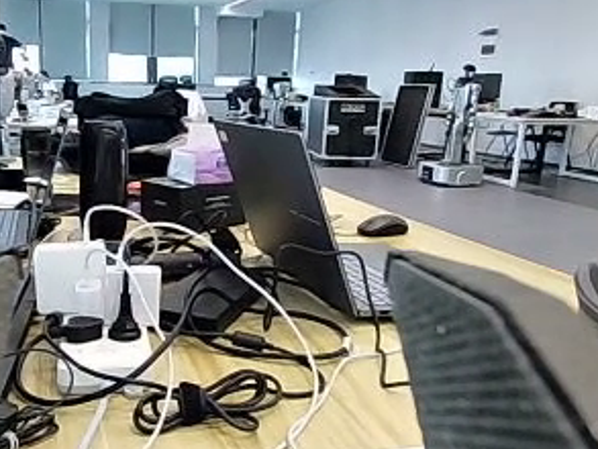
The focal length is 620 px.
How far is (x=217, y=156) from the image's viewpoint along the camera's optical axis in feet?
4.125

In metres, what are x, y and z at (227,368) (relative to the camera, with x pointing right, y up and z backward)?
(-0.072, -0.145, -0.612)

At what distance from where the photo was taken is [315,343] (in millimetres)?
703

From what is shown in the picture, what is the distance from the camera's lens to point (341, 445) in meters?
0.499

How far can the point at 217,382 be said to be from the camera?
533mm

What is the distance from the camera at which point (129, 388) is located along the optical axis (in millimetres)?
523

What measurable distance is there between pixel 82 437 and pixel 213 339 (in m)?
0.216

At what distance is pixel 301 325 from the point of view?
0.750 m

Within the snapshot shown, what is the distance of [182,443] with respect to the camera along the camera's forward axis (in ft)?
1.555

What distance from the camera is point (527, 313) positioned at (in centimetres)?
7.3

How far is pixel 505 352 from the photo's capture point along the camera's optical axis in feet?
0.229

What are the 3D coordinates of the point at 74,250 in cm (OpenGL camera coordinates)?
(-23.5, -2.6, -62.0)

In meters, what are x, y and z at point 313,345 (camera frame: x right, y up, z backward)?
(0.015, -0.136, -0.696)
